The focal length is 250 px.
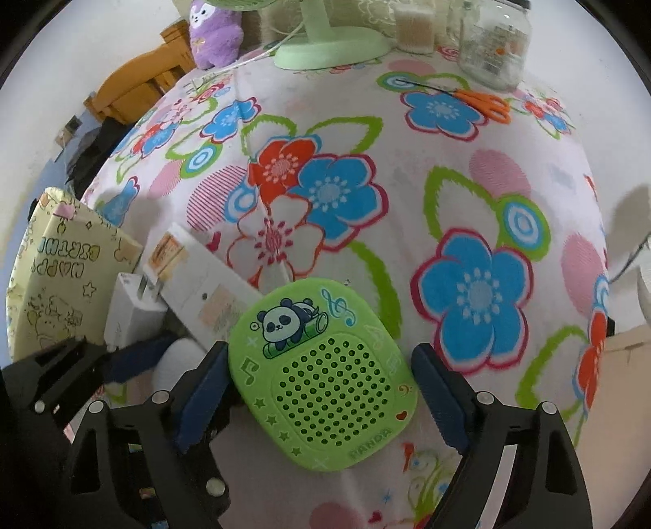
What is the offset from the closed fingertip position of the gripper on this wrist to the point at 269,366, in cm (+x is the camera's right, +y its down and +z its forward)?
(-2.5, 0.2, -2.6)

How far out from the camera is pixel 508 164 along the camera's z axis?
143mm

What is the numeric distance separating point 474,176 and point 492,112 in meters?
0.111

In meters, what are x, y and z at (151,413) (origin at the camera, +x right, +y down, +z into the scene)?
(-0.056, 0.044, 0.059)

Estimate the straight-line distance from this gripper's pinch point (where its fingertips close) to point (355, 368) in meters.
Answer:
0.028

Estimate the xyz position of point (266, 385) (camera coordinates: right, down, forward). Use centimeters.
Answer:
(-2.5, 4.7, 10.0)

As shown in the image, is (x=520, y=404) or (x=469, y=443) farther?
(x=520, y=404)

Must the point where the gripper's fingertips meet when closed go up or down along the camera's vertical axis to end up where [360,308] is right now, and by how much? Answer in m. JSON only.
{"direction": "up", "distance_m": 0.023}

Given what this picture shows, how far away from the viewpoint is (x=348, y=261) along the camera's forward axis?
14.2cm

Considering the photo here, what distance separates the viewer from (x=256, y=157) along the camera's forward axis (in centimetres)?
18.8

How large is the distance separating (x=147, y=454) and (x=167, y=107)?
1.644 feet

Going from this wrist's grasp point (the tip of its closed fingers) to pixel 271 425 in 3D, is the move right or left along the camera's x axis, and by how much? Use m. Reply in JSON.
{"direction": "left", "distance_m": 0.024}

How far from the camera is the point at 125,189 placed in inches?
9.16

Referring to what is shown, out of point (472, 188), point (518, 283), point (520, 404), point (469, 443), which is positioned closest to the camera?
point (469, 443)

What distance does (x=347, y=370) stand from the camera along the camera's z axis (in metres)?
0.104

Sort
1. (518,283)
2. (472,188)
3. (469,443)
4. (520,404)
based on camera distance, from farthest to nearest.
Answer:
(472,188) > (518,283) > (520,404) > (469,443)

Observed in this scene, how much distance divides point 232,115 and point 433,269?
0.264 meters

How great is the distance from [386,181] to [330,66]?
217mm

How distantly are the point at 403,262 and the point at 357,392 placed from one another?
7.5cm

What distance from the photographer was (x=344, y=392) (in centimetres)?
10.1

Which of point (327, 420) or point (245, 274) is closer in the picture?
point (327, 420)

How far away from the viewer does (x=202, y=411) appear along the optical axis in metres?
0.077

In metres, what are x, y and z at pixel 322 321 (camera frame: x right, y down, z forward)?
(0.000, 0.019, 0.110)

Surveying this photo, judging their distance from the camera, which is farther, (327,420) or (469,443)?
(327,420)

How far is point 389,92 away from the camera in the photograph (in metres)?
0.192

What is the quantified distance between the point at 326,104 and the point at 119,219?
260mm

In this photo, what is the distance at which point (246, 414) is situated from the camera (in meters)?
0.124
